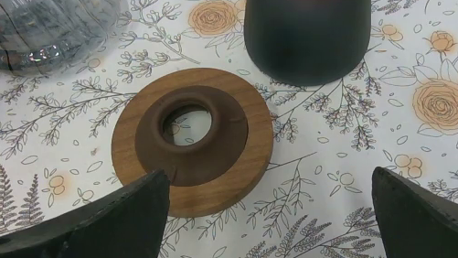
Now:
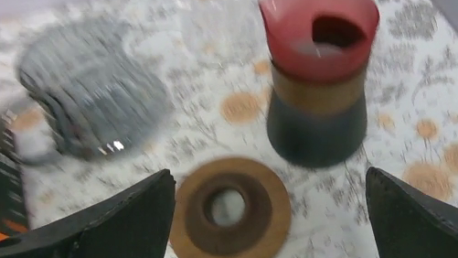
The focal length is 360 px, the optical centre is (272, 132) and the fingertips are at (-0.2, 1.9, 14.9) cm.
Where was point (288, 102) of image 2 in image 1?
out of view
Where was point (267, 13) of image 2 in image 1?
out of view
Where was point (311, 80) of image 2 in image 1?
out of view
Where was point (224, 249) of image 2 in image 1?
[185, 178]
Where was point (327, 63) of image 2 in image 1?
out of view
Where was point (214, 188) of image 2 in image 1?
[174, 102]
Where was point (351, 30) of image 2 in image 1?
out of view
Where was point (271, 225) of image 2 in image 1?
[247, 148]
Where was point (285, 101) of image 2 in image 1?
out of view
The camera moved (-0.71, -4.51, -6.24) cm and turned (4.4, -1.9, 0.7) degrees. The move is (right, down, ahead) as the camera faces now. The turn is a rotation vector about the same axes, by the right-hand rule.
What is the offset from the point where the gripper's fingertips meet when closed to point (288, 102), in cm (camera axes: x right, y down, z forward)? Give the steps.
In image 1: out of view, so can't triangulate
Depth ≈ 25.3 cm
Right of the camera = (x - centre x) * depth / focal length = (288 - 272) * 25.3 / 360 = 1.1 cm
Down from the camera = (y - centre y) * depth / focal length = (102 - 132) * 25.3 / 360 = -2.1 cm
From the fingertips = (right, down, depth) - fingertips = (1.1, -2.1, 25.3) - (-0.2, 1.9, 14.9) = (1.3, -4.0, 10.4) cm
Between the fingers? no
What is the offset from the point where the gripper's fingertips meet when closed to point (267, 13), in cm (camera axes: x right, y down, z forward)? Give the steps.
In image 1: out of view, so can't triangulate
Depth ≈ 23.9 cm
Right of the camera = (x - centre x) * depth / focal length = (267 - 272) * 23.9 / 360 = -0.3 cm
Down from the camera = (y - centre y) * depth / focal length = (13 - 132) * 23.9 / 360 = -7.9 cm
From the fingertips = (right, down, depth) - fingertips = (-0.3, -7.9, 23.9) - (-0.2, 1.9, 14.9) = (-0.1, -9.8, 9.0) cm
Between the fingers? no
